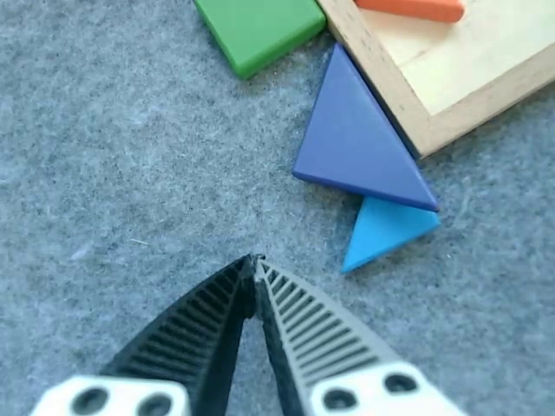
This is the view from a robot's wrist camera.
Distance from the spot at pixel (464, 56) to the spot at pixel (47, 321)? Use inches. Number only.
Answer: 7
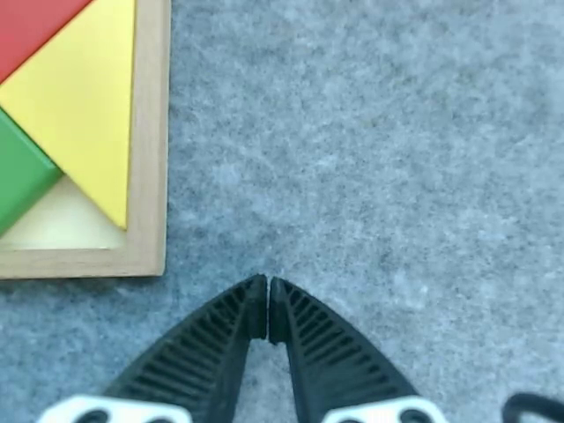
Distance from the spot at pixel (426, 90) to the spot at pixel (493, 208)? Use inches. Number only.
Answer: 2
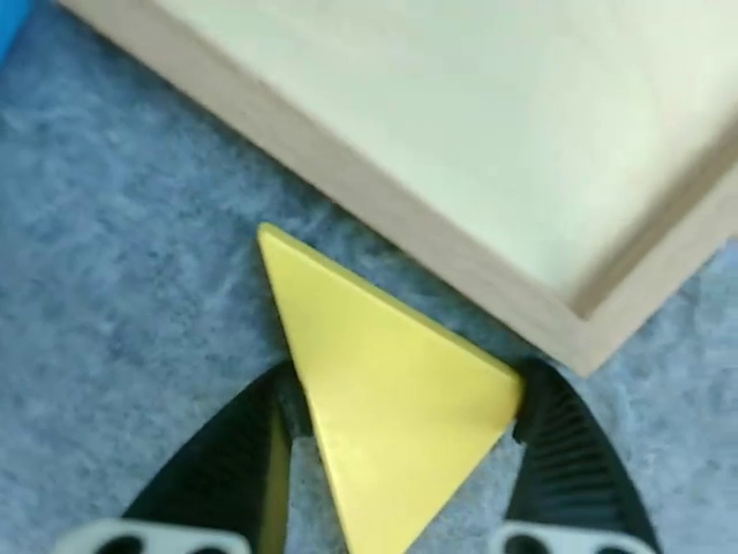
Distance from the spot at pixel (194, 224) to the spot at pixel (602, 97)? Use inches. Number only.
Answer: 3
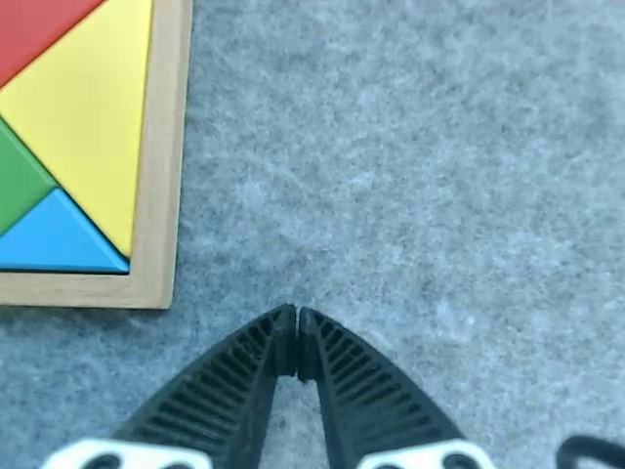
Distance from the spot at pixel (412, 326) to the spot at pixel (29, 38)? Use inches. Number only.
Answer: 6
